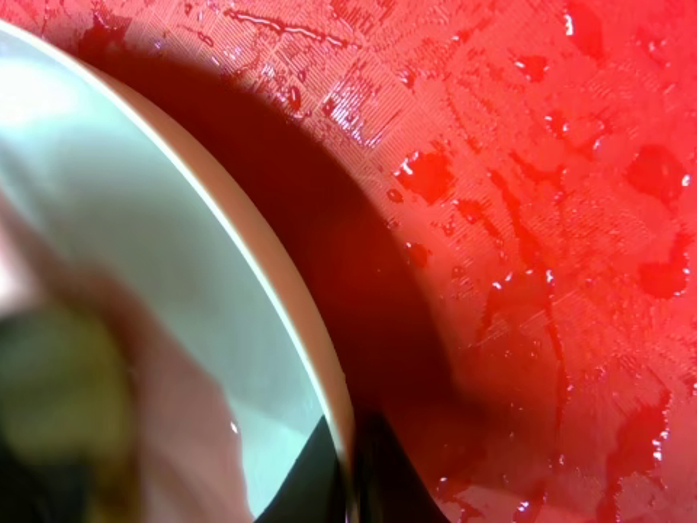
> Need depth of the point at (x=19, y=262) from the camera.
119 mm
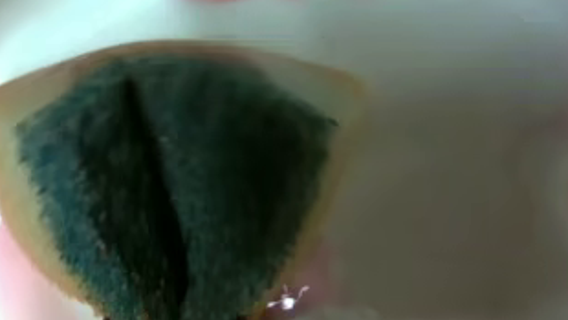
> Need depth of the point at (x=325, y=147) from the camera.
94 mm
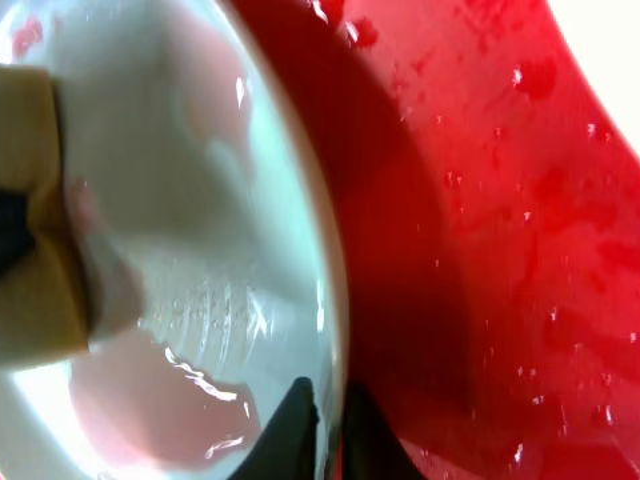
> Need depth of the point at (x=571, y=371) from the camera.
74 mm
